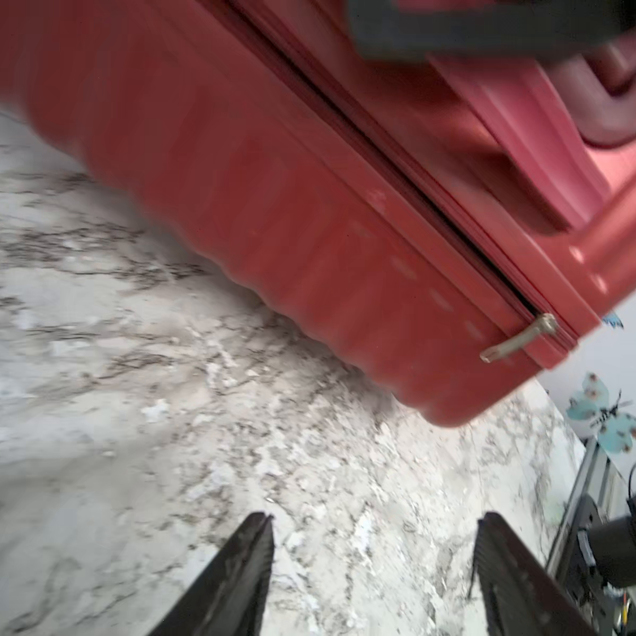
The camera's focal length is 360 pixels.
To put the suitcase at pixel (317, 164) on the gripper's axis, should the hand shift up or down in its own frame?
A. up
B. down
A
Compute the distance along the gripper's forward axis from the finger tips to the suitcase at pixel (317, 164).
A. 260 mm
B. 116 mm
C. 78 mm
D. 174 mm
B
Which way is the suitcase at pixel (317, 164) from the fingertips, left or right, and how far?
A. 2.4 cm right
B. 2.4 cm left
B
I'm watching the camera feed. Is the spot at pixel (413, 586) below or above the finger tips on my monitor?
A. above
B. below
B
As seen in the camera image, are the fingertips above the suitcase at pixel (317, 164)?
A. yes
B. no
B
